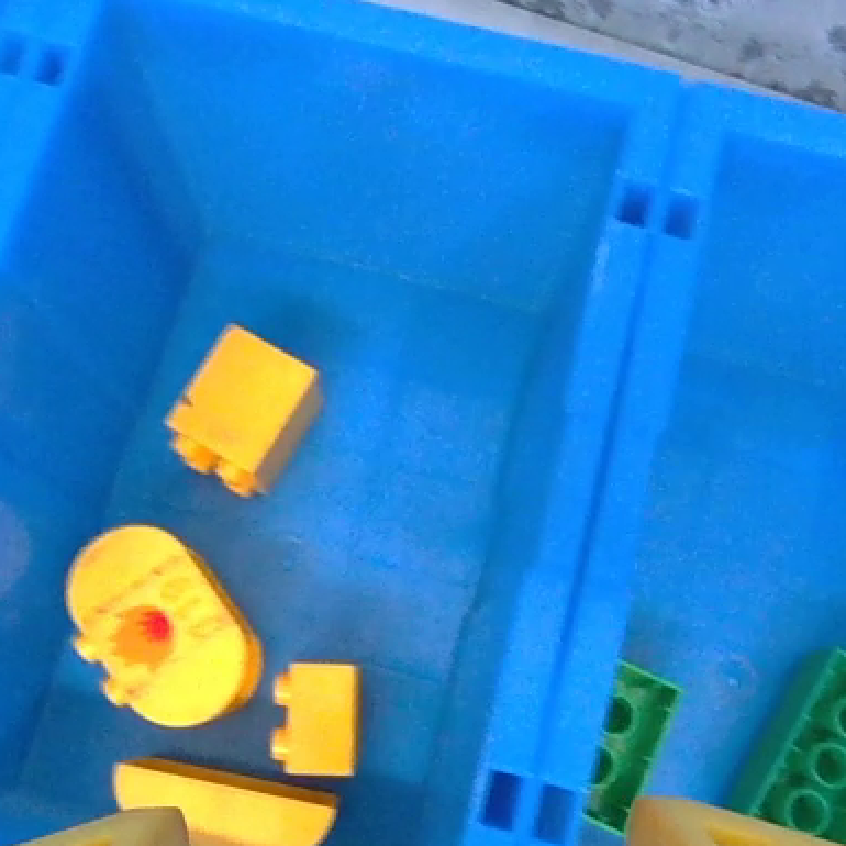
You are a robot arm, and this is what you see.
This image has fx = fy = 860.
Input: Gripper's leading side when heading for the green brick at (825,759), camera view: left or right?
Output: right
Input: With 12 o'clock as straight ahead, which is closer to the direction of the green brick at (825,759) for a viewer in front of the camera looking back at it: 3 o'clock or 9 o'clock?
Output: 9 o'clock
